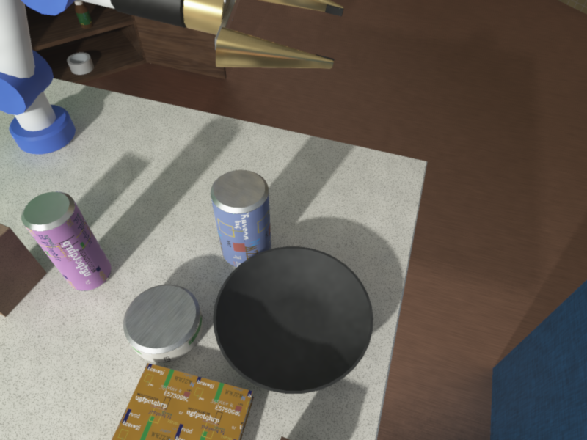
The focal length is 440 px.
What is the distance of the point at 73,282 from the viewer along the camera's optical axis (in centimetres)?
53.2

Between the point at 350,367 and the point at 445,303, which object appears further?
the point at 445,303

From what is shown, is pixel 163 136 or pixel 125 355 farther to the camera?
pixel 163 136

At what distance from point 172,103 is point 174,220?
1.36 metres

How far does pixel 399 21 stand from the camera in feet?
7.54

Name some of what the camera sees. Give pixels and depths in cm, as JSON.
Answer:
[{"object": "bowl", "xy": [293, 320], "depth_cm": 52.8}, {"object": "can", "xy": [67, 240], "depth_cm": 47.1}]

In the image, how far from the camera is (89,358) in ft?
1.64

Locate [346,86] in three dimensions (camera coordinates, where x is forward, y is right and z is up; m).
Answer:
(1.947, 0.234, 0.590)

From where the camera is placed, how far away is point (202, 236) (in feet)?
1.99

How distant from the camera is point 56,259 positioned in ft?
1.61

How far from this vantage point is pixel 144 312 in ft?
1.63

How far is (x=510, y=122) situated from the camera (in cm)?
181.1

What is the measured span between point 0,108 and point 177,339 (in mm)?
447

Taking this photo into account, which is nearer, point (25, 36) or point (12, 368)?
point (12, 368)

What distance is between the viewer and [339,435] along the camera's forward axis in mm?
454

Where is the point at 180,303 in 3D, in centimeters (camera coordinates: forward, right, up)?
(50.5, -13.0, -9.5)

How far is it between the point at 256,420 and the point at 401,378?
79.8 centimetres

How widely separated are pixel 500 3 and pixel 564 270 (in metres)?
1.75
